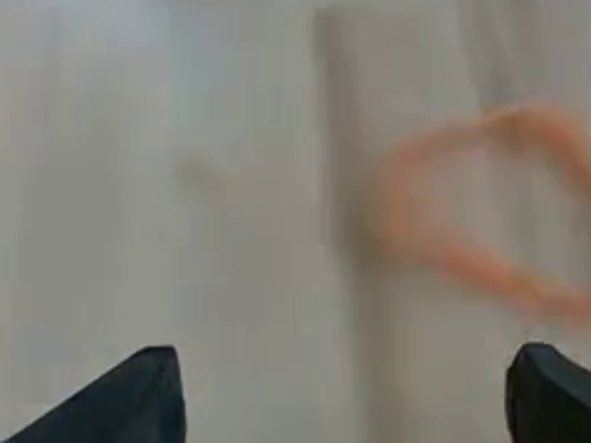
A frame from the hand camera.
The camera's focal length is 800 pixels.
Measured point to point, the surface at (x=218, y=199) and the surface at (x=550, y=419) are 0.113 meters apart.
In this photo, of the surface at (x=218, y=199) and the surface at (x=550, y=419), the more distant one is the surface at (x=218, y=199).
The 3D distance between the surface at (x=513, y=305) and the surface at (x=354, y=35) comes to 0.081 meters.
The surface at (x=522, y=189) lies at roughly 0.202 meters from the camera.
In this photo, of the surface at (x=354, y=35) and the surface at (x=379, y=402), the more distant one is the surface at (x=354, y=35).
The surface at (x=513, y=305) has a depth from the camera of 0.189 meters.
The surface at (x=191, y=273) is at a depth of 0.182 meters.
